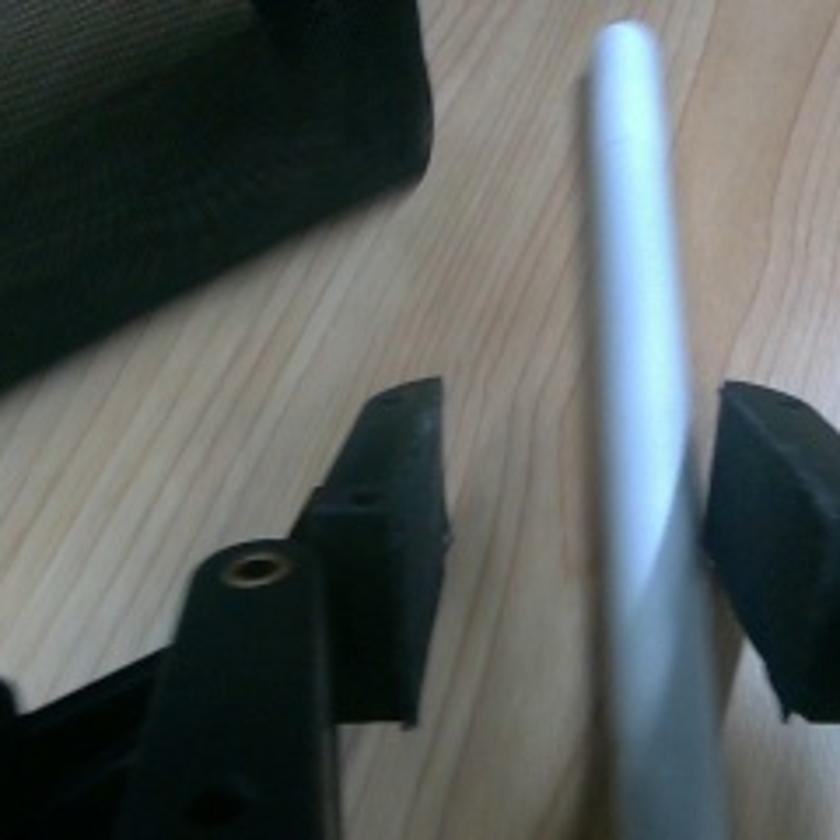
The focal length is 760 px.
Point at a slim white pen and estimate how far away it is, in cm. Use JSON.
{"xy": [663, 691], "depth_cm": 8.5}
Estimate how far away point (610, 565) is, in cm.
9.9
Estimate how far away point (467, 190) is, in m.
0.134
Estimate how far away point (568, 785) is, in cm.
9.8
